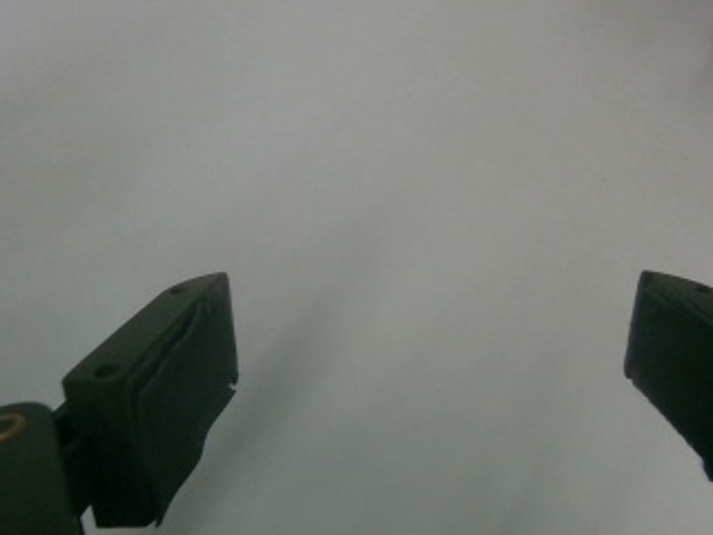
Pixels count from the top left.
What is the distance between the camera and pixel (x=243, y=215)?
16.6 centimetres
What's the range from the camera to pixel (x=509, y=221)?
19.2 centimetres
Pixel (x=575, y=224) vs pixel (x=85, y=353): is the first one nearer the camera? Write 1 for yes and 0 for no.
0
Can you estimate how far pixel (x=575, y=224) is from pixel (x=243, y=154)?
13.7 centimetres
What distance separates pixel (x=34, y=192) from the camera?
15.2 centimetres
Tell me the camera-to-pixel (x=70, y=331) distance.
14.2 centimetres
